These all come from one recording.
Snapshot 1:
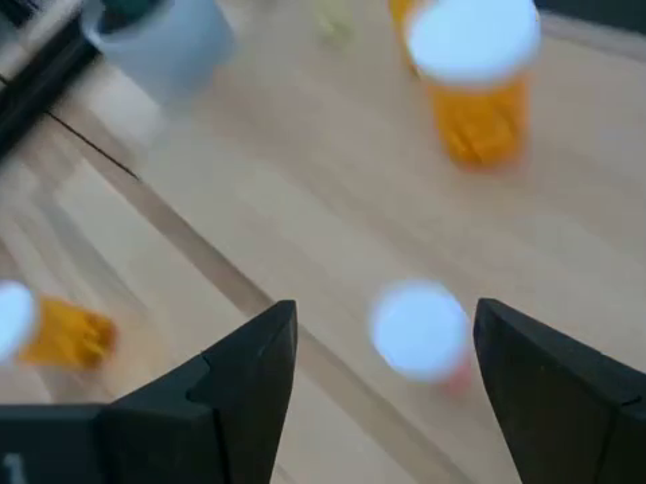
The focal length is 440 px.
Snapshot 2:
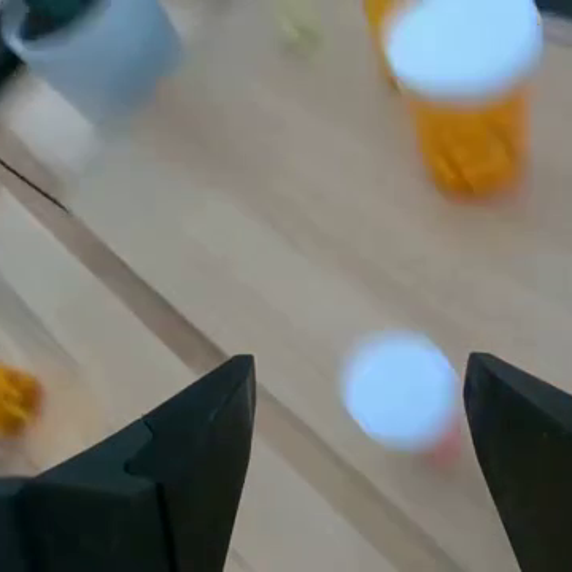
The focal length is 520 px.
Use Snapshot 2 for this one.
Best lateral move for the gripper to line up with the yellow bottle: right.
